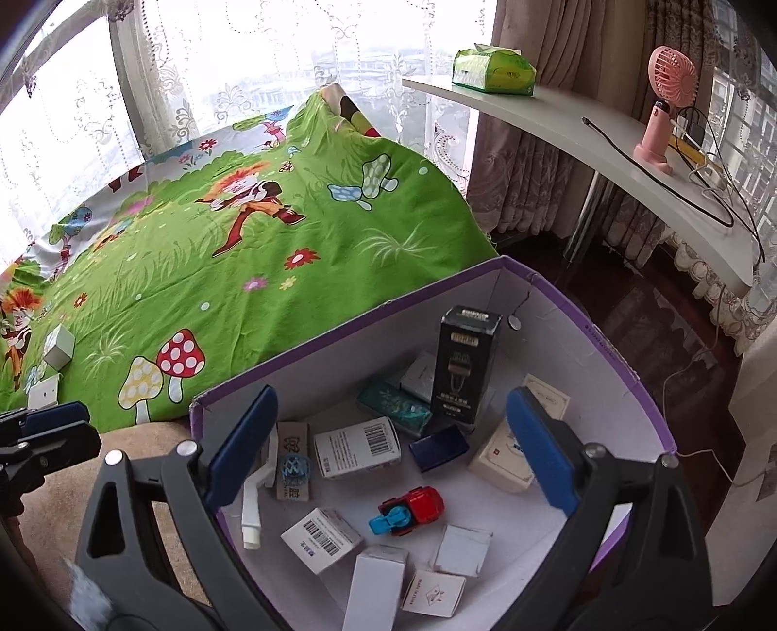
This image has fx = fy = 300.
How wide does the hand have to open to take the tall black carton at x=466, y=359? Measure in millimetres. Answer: 42 millimetres
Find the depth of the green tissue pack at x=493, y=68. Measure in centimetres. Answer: 36.2 centimetres
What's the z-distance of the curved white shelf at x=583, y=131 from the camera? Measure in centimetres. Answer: 30.2 centimetres
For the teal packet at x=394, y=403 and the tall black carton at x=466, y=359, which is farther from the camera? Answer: The teal packet
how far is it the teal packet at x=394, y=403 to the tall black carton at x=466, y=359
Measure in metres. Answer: 0.092 metres
